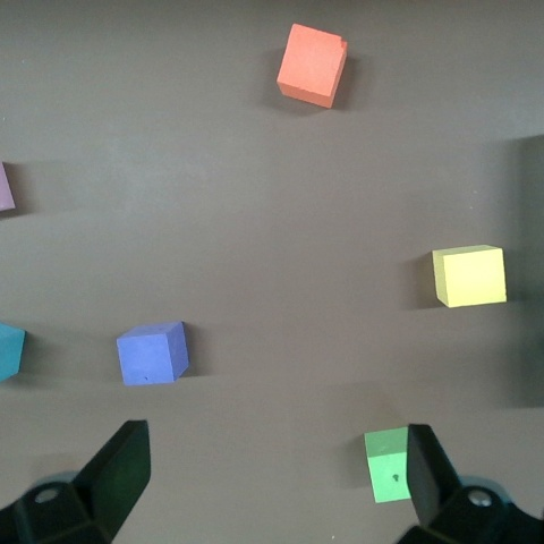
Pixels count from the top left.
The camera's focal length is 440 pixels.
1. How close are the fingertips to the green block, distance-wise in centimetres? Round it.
40
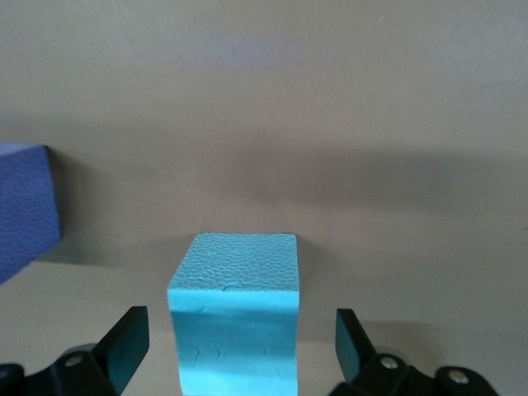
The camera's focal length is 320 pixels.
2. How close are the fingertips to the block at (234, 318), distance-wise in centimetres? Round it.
3
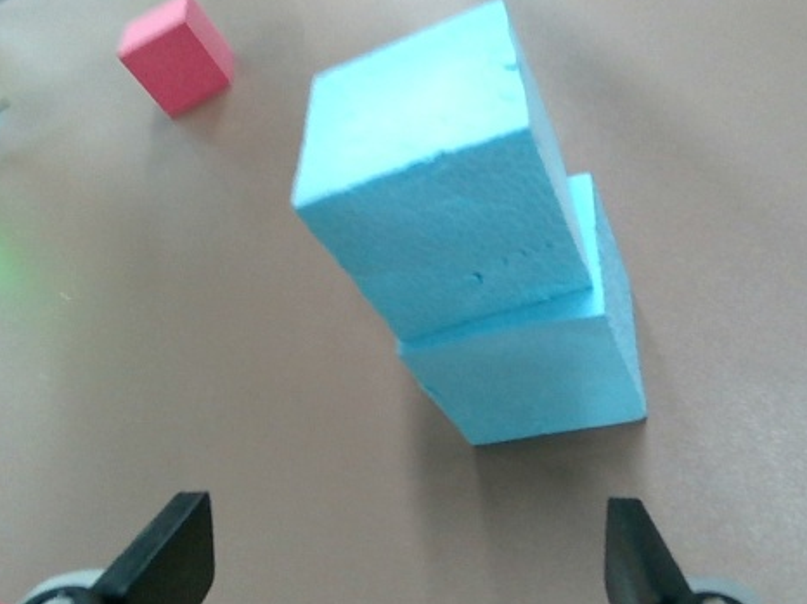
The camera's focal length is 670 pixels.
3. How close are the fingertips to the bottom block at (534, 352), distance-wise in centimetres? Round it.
6
